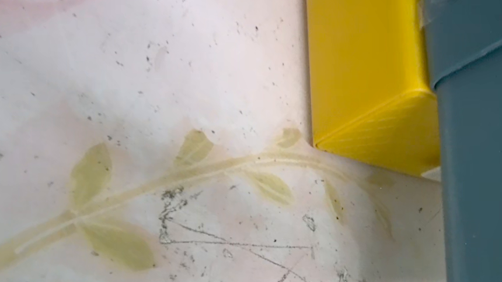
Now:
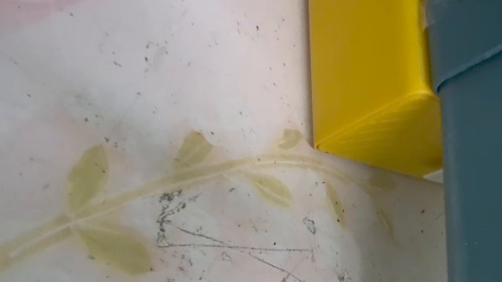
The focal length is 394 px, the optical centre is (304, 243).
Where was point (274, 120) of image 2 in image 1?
[273, 119]
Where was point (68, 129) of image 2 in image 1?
[71, 127]
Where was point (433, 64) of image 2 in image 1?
[430, 63]
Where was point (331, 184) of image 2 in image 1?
[330, 182]
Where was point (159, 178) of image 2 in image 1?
[161, 176]
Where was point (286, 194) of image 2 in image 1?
[286, 192]
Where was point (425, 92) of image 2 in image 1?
[422, 90]
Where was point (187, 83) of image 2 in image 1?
[187, 82]
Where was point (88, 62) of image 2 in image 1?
[91, 62]
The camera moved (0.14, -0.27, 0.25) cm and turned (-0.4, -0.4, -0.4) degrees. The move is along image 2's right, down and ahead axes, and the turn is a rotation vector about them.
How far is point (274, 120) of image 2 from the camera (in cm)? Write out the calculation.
In image 1: (273, 119)
Lens distortion: small, but non-square pixels can throw off triangulation
Estimated depth ≈ 20.8 cm
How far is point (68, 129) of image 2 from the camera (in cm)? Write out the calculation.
In image 1: (71, 127)
Lens distortion: small, but non-square pixels can throw off triangulation
Estimated depth ≈ 14.7 cm
